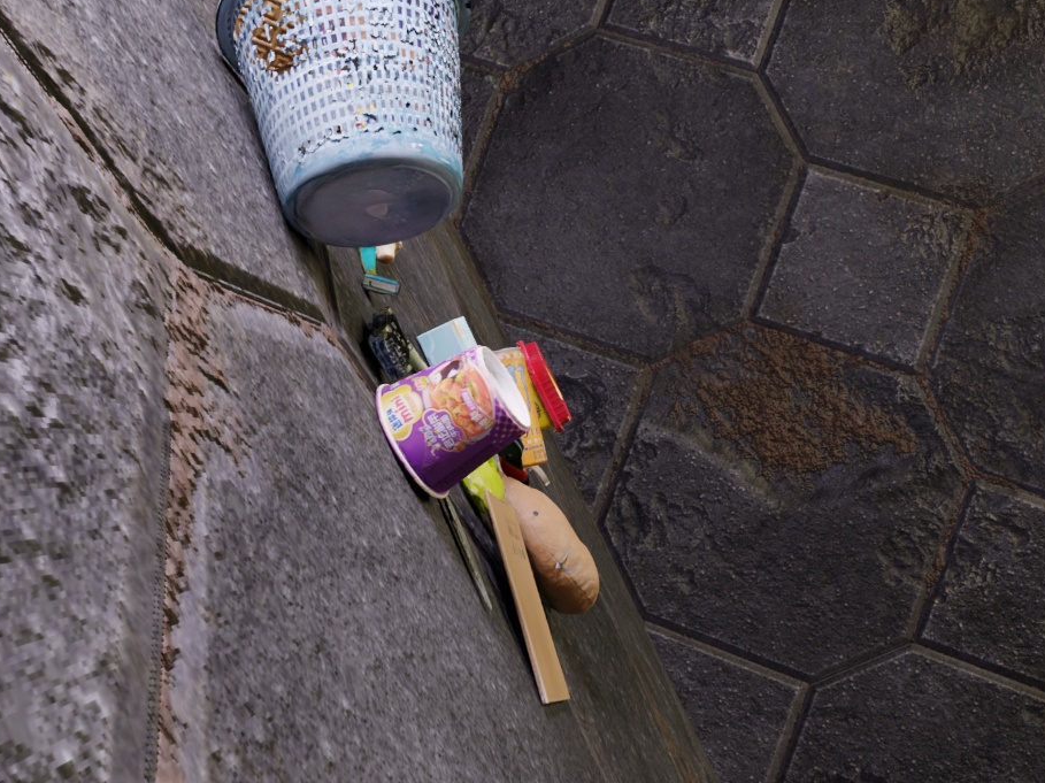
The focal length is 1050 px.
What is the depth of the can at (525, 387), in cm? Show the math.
Edge pixels: (510, 347), (538, 465)
Actual size ≈ 15.0 cm
Apparent size = √((538 - 510)² + (465 - 347)²) = 121 px
Depth = focal length × actual size / apparent size = 1050 × 15.0 / 121 = 130.2 cm
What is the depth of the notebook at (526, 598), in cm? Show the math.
Edge pixels: (497, 496), (556, 703)
Actual size ≈ 21.6 cm
Apparent size = √((556 - 497)² + (703 - 496)²) = 215 px
Depth = focal length × actual size / apparent size = 1050 × 21.6 / 215 = 105.5 cm
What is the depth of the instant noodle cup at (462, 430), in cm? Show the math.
Edge pixels: (393, 451), (518, 387)
Actual size ≈ 11.8 cm
Apparent size = √((518 - 393)² + (451 - 387)²) = 140 px
Depth = focal length × actual size / apparent size = 1050 × 11.8 / 140 = 88.5 cm
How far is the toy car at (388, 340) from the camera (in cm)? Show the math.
Edge pixels: (374, 313), (404, 377)
Actual size ≈ 6.6 cm
Apparent size = √((404 - 374)² + (377 - 313)²) = 71 px
Depth = focal length × actual size / apparent size = 1050 × 6.6 / 71 = 97.6 cm
